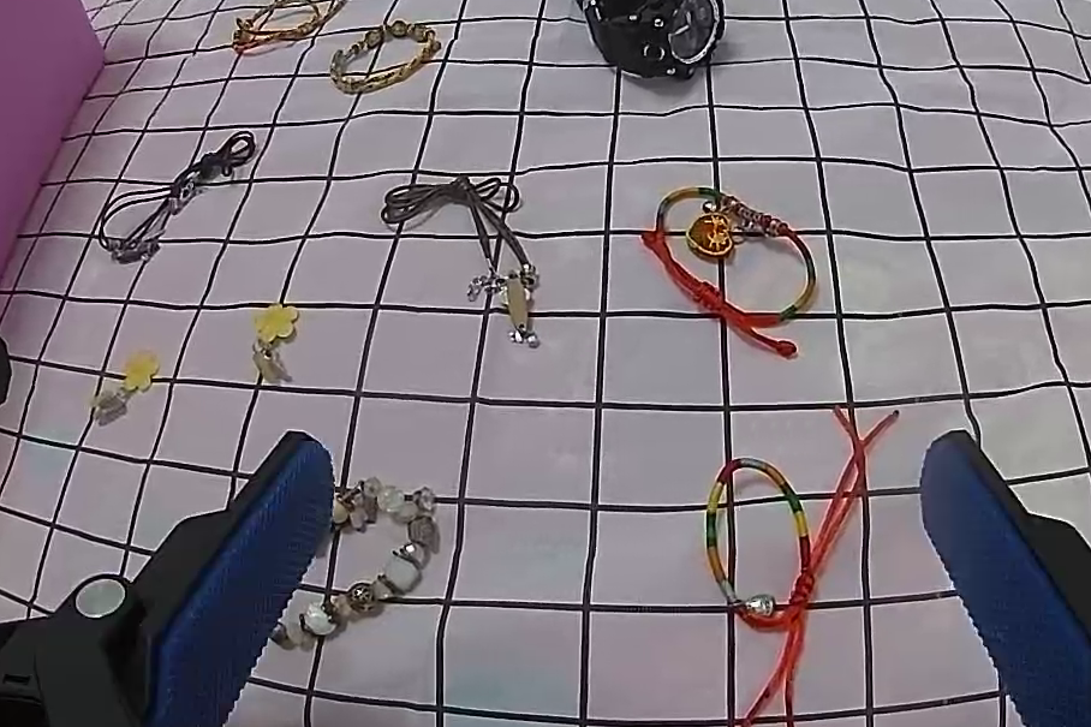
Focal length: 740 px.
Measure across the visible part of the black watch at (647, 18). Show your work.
Physical span ≈ 7.4 cm
Endpoints: (584, 12), (723, 26)
Span in the image = √((723 − 584)² + (26 − 12)²) = 140 px
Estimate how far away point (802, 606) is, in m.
0.219
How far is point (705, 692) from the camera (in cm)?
20.7
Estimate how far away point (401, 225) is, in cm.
32.4
